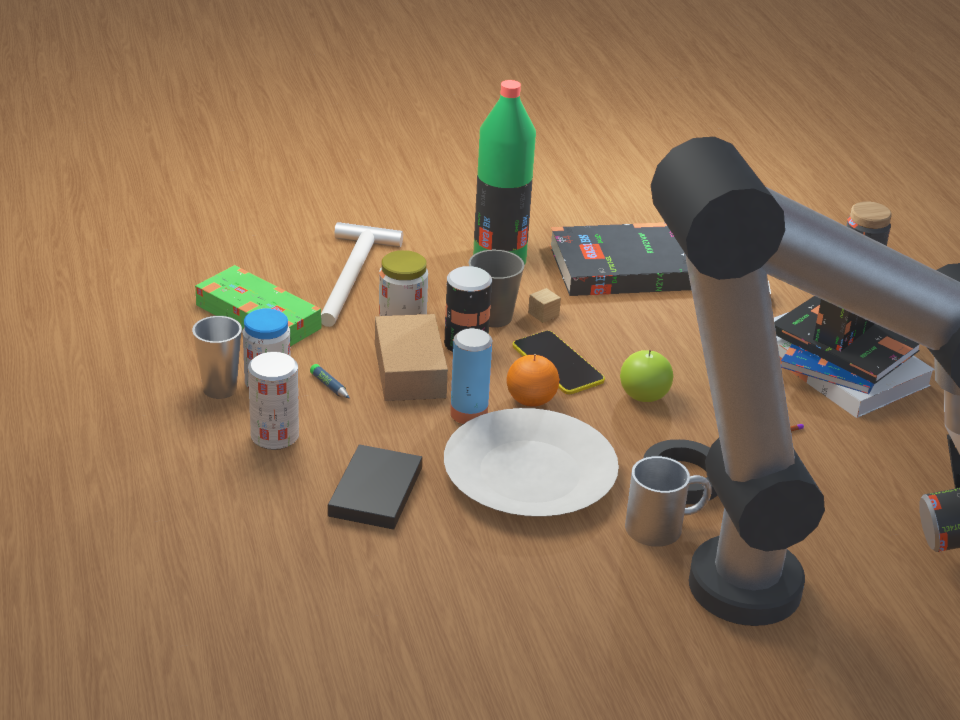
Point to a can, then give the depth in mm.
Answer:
(273, 400), 2189 mm

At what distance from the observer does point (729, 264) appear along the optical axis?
1.69 metres

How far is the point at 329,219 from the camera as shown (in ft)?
9.09

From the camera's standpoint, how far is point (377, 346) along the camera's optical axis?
2.42 meters

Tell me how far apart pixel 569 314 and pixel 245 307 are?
1.643 feet

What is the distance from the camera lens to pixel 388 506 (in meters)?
2.12

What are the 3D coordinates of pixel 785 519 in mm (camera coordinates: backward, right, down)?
(-1919, 357, 186)

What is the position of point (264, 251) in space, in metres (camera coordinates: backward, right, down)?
(-2.673, -0.351, -0.177)

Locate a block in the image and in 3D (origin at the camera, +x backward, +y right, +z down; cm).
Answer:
(544,305), at (-251.9, 9.9, -8.4)

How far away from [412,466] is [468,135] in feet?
3.38

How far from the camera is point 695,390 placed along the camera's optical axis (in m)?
2.41

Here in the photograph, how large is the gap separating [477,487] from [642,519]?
22.9cm

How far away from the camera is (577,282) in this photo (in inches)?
102.08

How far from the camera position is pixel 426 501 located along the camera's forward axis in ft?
7.10

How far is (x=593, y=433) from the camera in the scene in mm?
2271

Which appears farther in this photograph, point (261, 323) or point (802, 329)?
point (802, 329)

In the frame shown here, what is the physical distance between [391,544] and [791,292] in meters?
0.90

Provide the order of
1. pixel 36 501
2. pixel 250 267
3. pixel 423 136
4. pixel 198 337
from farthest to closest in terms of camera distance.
pixel 423 136 > pixel 250 267 > pixel 198 337 > pixel 36 501

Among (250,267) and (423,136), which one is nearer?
(250,267)
